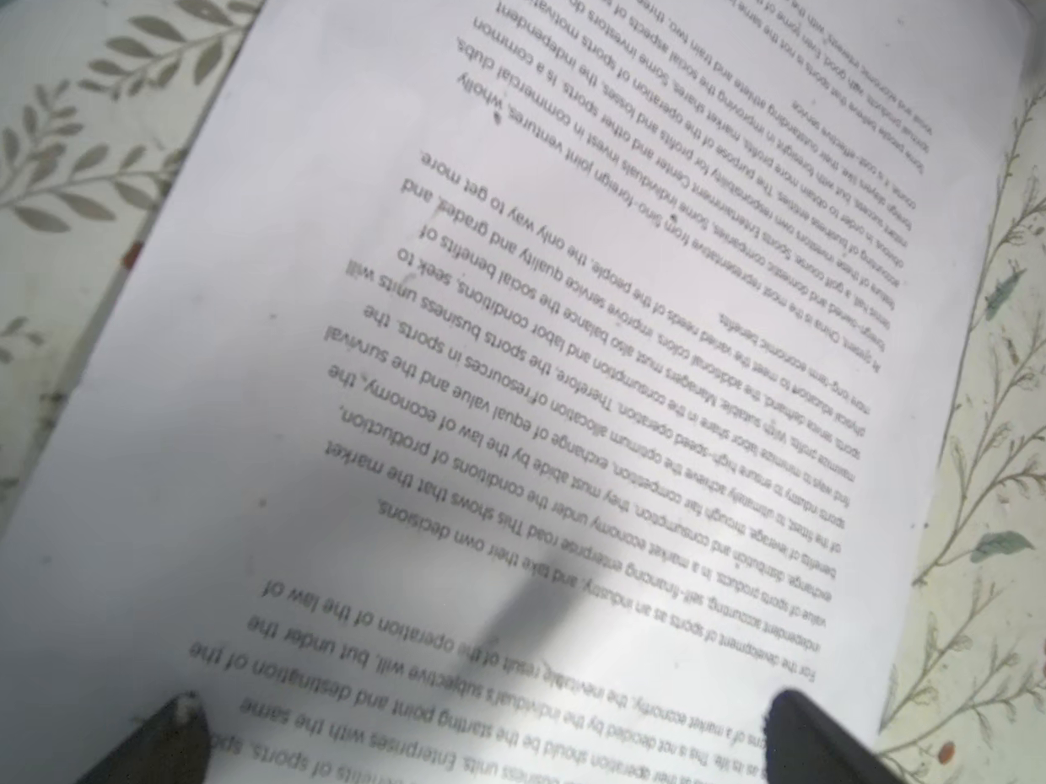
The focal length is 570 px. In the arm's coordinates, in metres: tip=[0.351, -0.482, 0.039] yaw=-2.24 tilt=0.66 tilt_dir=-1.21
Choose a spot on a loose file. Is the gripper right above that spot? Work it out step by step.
Loose file: pixel (550, 314)
Going straight down, the gripper lands at: (440, 682)
Gap right in the picture ≈ 0.024 m
Gap up in the picture ≈ 0.071 m
Picture right, in the arm's axes = (cos(yaw), sin(yaw)) = (cos(-2.24), sin(-2.24)) = (-0.620, -0.784)
Picture up, in the arm's axes = (-sin(yaw), cos(yaw)) = (0.784, -0.620)
Move = gap right · picture right + gap up · picture up = 0.024 · (-0.620, -0.784) + 0.071 · (0.784, -0.620) = (0.041, -0.063) m
Target = tip + move = (0.351, -0.482) + (0.041, -0.063) = (0.392, -0.545) m
Distance to move = √(0.041² + (-0.063)²) = 0.075 m
Lined up (within 0.02 m)? 0.075 ≥ 0.02, so no
